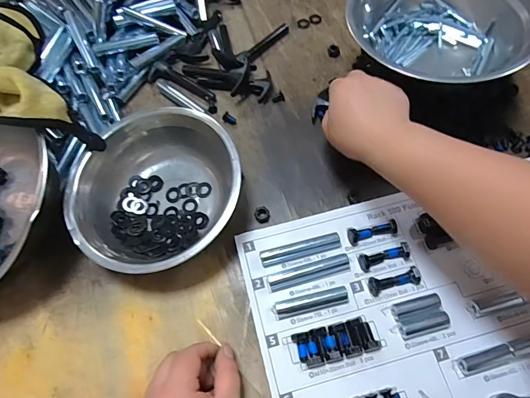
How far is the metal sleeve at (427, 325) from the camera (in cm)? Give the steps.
Endpoints: (400, 333), (449, 318)
Physical span ≈ 5.1 cm
Span in the image = √((449 - 400)² + (333 - 318)²) = 51 px
Focal length ≈ 370 px
Depth = focal length × physical span / span in the image = 370 × 5.1 / 51 = 37.0 cm
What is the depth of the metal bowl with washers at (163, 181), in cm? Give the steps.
Endpoints: (64, 191), (241, 190)
Physical span ≈ 19.6 cm
Span in the image = √((241 - 64)² + (191 - 190)²) = 177 px
Depth = focal length × physical span / span in the image = 370 × 19.6 / 177 = 41.0 cm
